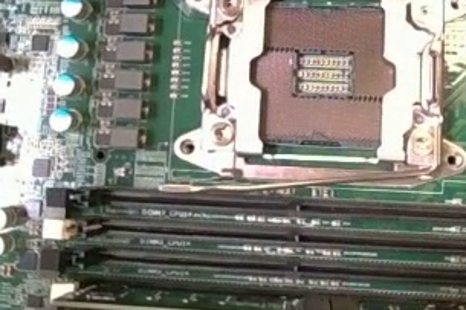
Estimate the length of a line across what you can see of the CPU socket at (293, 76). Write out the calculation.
Actual span ≈ 8.4 cm
Endpoints: (203, 75), (442, 80)
Apparent span = √((442 - 203)² + (80 - 75)²) = 239 px
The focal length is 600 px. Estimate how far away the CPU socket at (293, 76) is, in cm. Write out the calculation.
Distance from the camera = focal length × actual span / apparent span = 600 × 8.4 / 239 = 21.1 cm
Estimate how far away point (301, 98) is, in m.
0.214
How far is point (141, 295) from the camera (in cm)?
20.5
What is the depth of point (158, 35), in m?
0.222
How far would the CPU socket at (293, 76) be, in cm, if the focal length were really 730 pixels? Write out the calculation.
Distance from the camera = focal length × actual span / apparent span = 730 × 8.4 / 239 = 25.7 cm
